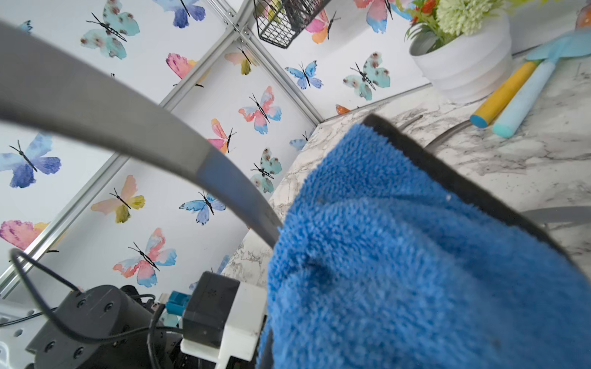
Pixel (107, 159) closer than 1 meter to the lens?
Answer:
Yes
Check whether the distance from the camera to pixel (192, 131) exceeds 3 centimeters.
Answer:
Yes
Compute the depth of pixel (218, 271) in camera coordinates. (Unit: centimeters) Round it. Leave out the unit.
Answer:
77
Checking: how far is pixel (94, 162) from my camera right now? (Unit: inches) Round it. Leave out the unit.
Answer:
24
